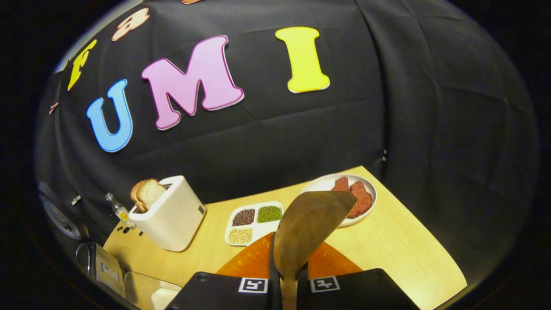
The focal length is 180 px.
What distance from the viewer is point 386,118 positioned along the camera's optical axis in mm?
705

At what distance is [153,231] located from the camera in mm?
327

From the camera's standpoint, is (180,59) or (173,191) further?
(180,59)

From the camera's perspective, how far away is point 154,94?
1.728 feet

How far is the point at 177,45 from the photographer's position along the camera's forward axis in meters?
0.466

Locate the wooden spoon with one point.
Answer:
(307,227)

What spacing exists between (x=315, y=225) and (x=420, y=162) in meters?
0.786

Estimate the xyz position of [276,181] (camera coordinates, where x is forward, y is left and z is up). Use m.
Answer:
(0.728, -0.003, -0.130)

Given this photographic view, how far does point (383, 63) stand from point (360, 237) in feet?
2.610

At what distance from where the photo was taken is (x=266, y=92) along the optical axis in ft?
1.958

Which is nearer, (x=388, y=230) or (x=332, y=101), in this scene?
(x=388, y=230)

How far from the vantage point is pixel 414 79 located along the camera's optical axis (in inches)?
17.83

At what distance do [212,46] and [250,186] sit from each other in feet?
2.223

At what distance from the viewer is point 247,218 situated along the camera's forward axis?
45.7cm

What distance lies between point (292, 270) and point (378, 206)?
1.260 ft

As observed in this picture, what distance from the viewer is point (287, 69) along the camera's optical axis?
22.57 inches

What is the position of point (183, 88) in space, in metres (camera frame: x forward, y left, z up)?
(0.544, 0.362, 0.289)

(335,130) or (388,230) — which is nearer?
(388,230)
